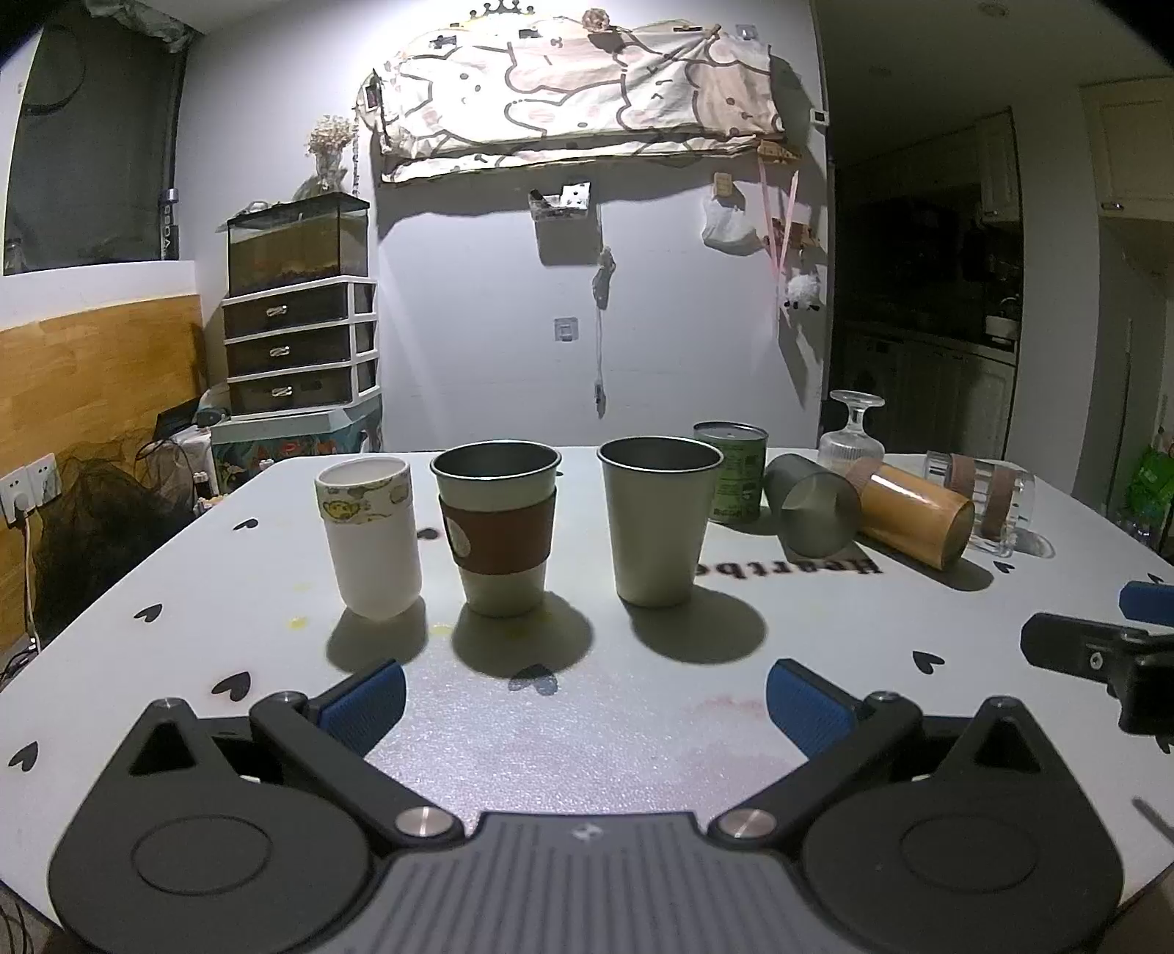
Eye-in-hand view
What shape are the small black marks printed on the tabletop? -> Heart-shaped
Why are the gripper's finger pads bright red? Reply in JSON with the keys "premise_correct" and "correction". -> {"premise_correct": false, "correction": "The gripper's finger pads are blue, not bright red."}
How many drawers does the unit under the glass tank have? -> The unit has three drawers.
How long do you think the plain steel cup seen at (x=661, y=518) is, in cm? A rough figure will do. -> 12 centimetres
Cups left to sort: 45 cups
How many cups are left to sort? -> There are 45 cups left to sort.
